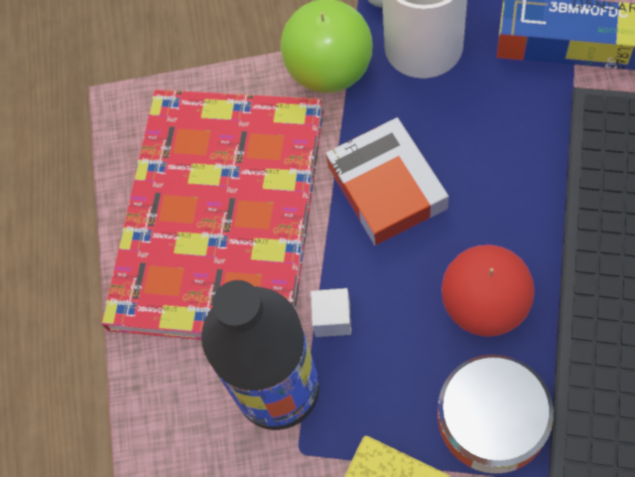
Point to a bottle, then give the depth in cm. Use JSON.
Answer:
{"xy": [261, 355], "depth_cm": 61.3}

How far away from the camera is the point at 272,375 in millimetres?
625

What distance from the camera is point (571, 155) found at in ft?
2.666

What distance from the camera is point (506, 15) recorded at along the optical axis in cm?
84.8

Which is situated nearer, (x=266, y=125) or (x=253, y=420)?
(x=253, y=420)

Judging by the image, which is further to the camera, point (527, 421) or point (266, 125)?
point (266, 125)

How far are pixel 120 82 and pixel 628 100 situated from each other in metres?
0.465

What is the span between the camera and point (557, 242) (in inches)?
31.29

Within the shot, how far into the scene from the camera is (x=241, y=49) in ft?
6.711

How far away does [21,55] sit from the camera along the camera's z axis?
209.2 cm

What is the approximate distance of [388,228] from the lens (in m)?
0.790

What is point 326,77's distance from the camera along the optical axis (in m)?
0.825

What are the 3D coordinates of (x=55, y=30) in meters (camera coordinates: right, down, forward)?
(-0.583, -0.462, 2.112)

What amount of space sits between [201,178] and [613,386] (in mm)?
381

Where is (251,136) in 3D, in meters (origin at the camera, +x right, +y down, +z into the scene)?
(-0.059, -0.090, 0.843)

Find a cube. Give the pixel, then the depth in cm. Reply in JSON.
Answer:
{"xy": [330, 312], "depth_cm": 75.6}

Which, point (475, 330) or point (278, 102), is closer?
point (475, 330)

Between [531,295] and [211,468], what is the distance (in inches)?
11.12

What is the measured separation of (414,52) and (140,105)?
0.260 meters
